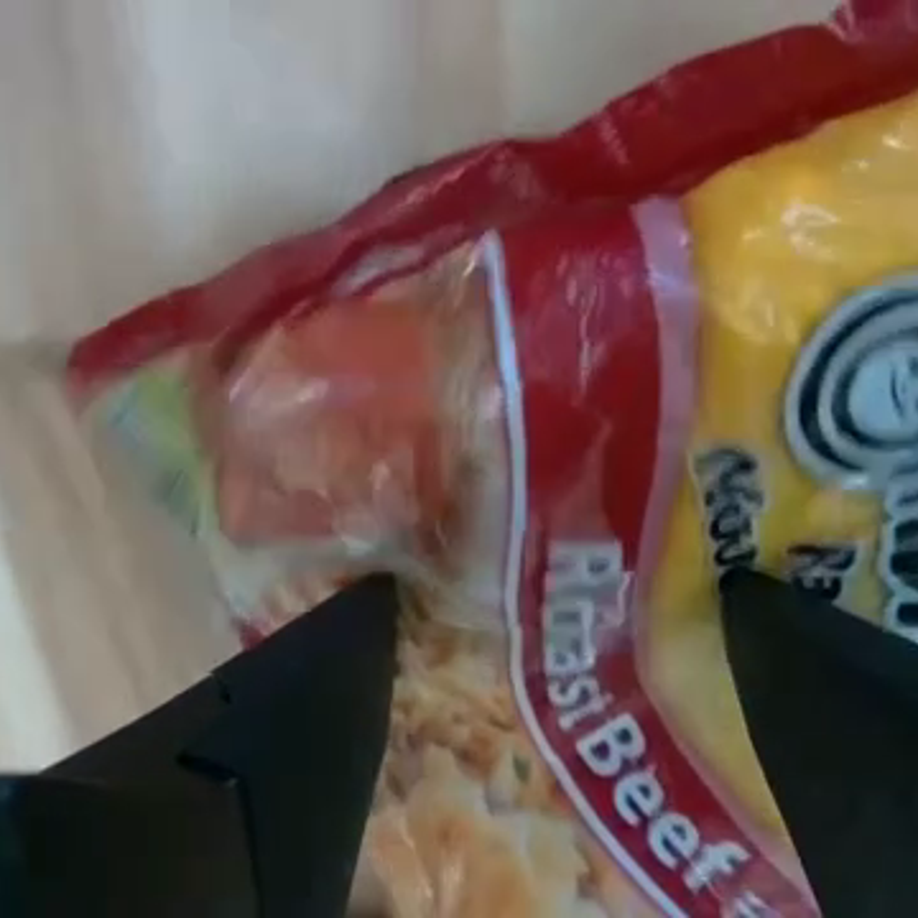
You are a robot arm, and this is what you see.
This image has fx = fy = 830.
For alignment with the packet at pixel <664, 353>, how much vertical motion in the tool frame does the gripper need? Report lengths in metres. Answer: 0.036 up
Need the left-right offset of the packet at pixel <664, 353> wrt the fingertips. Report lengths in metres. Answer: 0.010 right
